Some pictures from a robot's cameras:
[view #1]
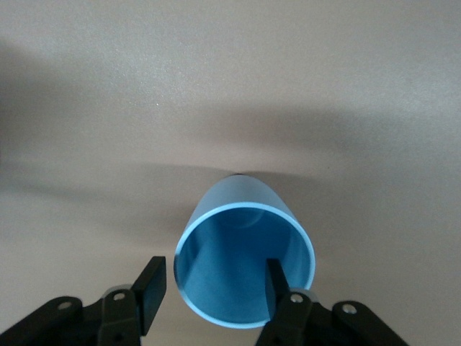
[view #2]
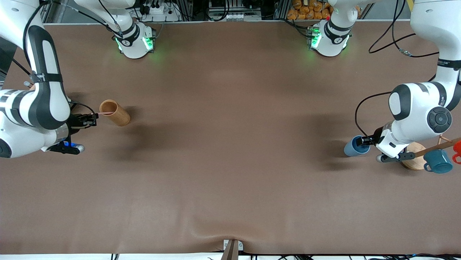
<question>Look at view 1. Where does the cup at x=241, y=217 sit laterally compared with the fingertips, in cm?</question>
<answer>right by 1.8 cm</answer>
